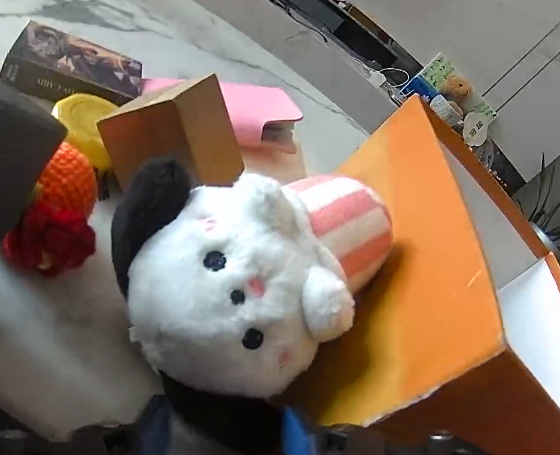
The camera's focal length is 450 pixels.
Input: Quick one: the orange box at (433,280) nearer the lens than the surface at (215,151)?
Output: yes
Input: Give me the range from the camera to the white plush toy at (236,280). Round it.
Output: Somewhere near 0.14m.
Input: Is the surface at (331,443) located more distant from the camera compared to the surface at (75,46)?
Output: no
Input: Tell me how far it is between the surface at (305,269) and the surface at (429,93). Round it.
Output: About 1.97m.
